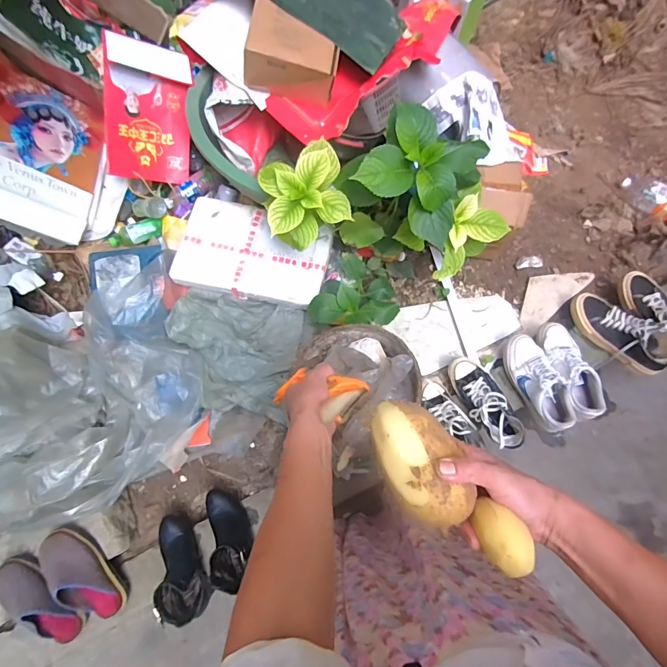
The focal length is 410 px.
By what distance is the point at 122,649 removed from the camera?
1.091 meters

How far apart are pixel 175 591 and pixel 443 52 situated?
5.189 ft

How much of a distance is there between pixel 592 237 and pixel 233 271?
112.8 cm

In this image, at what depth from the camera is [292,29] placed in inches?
40.00

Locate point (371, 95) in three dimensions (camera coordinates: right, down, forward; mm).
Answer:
(103, -644, 1103)

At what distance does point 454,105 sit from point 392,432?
1.117m

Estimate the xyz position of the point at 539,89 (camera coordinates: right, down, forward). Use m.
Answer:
(0.718, -0.849, 1.421)

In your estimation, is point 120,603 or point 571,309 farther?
point 571,309

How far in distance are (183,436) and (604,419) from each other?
4.124 feet

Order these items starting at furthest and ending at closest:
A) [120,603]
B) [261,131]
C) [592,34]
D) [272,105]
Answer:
[592,34], [261,131], [272,105], [120,603]

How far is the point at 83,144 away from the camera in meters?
1.248

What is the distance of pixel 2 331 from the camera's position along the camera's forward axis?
3.623ft

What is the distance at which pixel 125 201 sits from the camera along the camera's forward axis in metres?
1.264

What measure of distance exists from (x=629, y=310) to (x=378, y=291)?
2.287 ft

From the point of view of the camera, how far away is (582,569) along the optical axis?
354 mm

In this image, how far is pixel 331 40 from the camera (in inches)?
41.20

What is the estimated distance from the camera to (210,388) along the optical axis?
114.1 centimetres

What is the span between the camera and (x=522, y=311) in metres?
1.238

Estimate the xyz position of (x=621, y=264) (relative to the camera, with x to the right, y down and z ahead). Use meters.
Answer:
(0.885, -0.212, 1.253)

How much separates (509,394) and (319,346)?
1.883ft

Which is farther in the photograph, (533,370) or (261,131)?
(261,131)

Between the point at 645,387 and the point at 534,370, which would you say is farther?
the point at 645,387

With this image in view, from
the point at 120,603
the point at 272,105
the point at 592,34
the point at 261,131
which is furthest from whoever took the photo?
the point at 592,34
